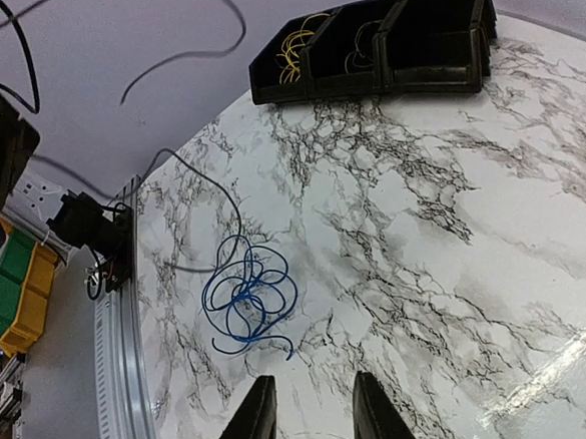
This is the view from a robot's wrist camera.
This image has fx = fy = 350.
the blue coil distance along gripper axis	232 mm
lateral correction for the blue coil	Left by 59 mm
